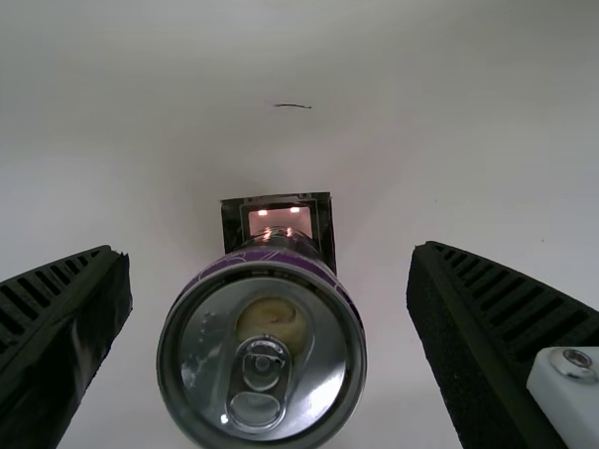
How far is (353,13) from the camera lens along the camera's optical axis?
0.24m

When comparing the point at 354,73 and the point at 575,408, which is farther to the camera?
the point at 354,73

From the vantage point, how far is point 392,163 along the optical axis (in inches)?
9.80

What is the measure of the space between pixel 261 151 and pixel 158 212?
0.08 m

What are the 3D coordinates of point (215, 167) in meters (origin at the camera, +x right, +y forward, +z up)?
(-0.054, 0.247, 0.037)

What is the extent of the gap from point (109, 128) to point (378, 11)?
187 millimetres

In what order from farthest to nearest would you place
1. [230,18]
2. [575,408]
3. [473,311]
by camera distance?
[230,18]
[473,311]
[575,408]

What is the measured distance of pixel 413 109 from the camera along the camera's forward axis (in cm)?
24.7

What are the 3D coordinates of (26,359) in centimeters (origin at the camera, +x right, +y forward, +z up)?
(-5.1, 7.1, -2.5)

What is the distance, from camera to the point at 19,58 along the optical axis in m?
0.24

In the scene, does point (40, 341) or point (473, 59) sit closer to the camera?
point (40, 341)

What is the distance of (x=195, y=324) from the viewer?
101mm

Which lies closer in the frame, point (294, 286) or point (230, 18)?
point (294, 286)

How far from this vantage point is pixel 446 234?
0.25 meters

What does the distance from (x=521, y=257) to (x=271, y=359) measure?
0.22 metres

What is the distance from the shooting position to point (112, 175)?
9.68 inches

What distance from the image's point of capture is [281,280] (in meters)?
0.10

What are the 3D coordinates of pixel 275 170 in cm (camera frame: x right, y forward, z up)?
(-1.6, 24.8, 3.4)

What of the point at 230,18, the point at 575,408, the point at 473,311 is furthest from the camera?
the point at 230,18

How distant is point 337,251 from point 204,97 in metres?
0.13

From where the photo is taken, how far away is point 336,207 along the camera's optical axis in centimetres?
25.0

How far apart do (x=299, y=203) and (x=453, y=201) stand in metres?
0.10

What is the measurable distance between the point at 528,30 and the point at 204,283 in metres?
0.27
